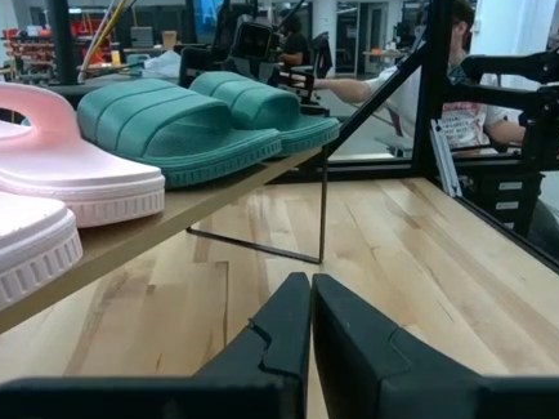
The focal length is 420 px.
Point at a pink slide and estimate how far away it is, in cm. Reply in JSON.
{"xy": [34, 160], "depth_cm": 28.1}
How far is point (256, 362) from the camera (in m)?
0.062
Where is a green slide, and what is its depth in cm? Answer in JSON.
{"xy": [157, 124], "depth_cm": 31.7}
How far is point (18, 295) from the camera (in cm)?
18.0
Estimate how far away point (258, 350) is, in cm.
6.6
